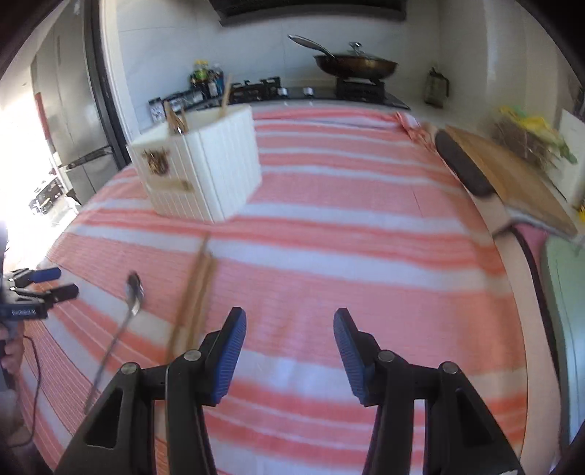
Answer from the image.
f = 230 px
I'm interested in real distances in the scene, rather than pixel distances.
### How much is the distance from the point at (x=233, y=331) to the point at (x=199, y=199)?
That's roughly 20.4 cm.

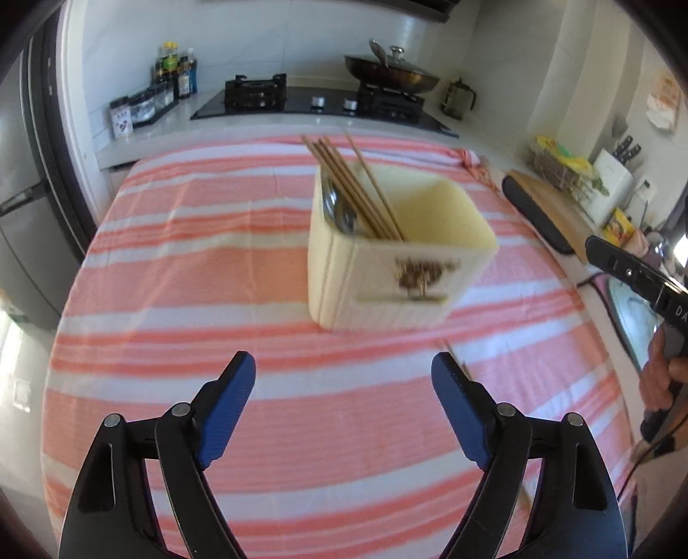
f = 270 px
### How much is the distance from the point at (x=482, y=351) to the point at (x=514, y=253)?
That's roughly 24.5 cm.

